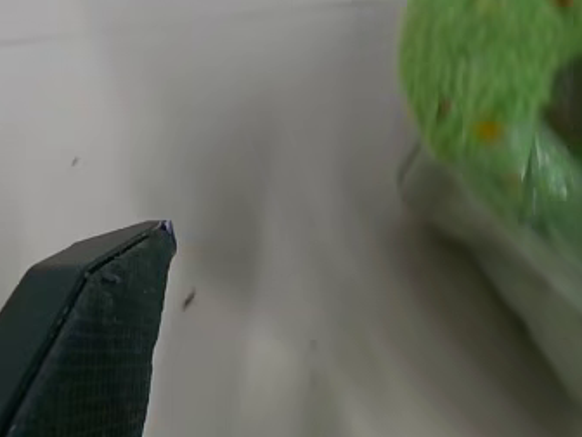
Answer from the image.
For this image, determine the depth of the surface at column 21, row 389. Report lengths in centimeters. 6.4 centimeters
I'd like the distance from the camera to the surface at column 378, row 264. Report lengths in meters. 0.171 meters
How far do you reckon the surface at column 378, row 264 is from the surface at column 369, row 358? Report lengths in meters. 0.026 meters
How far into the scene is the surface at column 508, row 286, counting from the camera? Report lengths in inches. 6.5 inches
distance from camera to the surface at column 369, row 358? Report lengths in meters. 0.155 meters
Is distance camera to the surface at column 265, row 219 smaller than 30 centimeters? Yes
